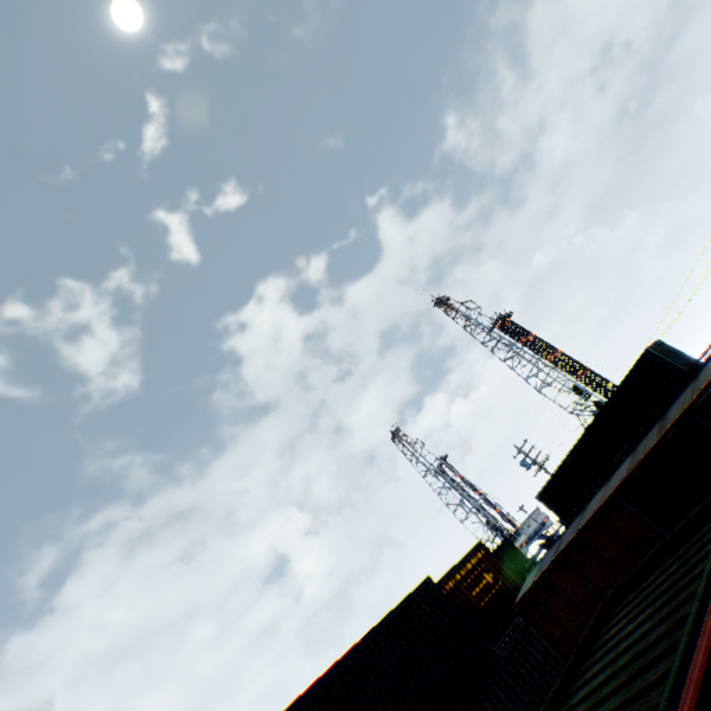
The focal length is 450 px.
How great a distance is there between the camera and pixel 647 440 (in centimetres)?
1042

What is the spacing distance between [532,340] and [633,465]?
189ft

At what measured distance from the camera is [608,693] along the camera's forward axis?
3712mm

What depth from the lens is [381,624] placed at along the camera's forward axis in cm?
1488

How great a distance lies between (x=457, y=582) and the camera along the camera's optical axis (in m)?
19.8

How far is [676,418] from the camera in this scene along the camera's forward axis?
9.35 metres

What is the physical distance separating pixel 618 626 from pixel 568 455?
25438 millimetres

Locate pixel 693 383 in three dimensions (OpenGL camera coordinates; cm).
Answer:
(726, -56, -971)

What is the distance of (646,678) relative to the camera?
324cm

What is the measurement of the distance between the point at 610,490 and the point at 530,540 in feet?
230

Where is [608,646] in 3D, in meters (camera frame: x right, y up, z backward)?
(2.51, -2.85, -4.63)

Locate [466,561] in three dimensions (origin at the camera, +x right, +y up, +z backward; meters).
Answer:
(5.06, -9.20, -20.81)

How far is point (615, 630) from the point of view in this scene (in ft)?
15.8

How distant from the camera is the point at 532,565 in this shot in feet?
47.5

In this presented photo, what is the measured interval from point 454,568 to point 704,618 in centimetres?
1936

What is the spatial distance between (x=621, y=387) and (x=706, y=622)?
1003 inches

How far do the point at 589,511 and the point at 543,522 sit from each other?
7033 cm

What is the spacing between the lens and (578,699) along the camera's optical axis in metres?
4.29
